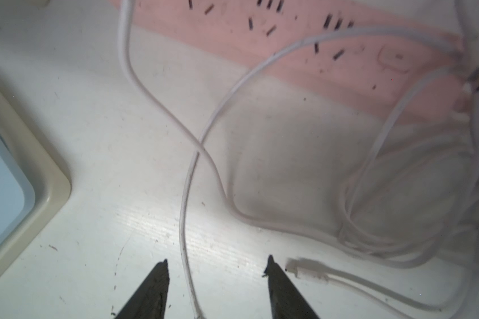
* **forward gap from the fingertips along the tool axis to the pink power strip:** 6.0 centimeters.
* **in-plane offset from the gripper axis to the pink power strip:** Right by 8.4 centimeters, up by 8.4 centimeters.
